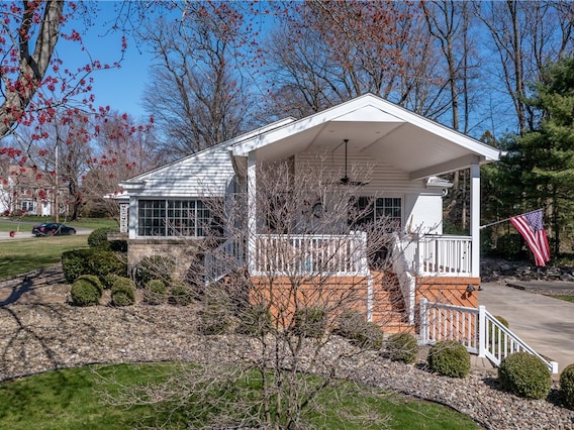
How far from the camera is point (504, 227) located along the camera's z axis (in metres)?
22.8

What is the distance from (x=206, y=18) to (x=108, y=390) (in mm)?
5688

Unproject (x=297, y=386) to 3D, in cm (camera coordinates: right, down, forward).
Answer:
(9, 149, 375)

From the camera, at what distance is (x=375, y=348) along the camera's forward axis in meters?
5.52

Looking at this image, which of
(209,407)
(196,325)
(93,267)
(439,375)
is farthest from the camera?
(93,267)

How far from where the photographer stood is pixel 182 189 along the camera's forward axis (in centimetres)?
1342

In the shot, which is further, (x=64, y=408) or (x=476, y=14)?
(x=476, y=14)

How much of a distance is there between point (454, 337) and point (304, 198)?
4299mm

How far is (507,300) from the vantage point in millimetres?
12245

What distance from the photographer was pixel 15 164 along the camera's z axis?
5.41 meters

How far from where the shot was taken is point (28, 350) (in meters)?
6.45

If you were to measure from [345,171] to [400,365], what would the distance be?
632cm

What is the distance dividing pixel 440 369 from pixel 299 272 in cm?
372

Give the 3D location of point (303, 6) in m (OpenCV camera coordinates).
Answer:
(0.32, -4.05, 8.34)

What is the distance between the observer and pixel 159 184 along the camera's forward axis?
13361 millimetres

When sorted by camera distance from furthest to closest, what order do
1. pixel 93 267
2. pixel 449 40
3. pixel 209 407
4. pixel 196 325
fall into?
pixel 449 40 → pixel 93 267 → pixel 196 325 → pixel 209 407

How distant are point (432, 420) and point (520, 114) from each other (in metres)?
20.6

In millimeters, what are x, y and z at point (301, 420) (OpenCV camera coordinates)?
(125, 1769, 3702)

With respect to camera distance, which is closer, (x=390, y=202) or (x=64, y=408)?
(x=64, y=408)

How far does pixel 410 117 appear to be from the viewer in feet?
27.8

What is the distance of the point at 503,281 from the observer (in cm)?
1586

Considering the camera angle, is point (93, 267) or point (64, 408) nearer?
point (64, 408)

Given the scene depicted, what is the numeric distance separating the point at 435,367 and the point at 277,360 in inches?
146
